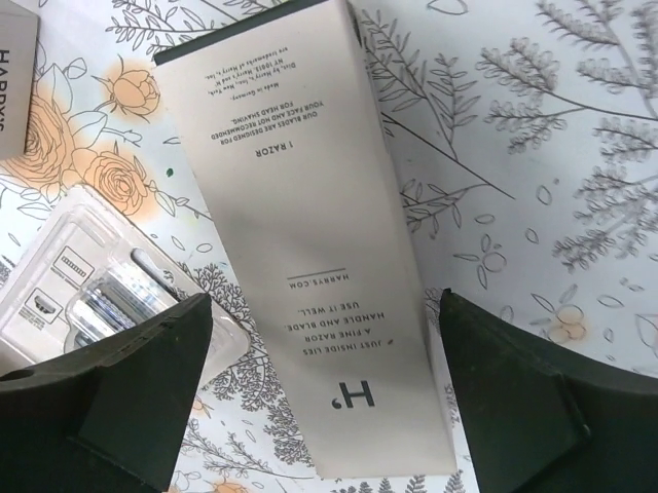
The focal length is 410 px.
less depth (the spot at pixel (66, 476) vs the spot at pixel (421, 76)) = the spot at pixel (66, 476)
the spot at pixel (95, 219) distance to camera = 17.3cm
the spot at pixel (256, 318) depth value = 13.6cm
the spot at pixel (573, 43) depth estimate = 11.9cm
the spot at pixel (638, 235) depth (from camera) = 13.7cm
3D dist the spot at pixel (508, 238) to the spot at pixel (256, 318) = 9.4cm
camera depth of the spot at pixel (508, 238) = 14.6cm
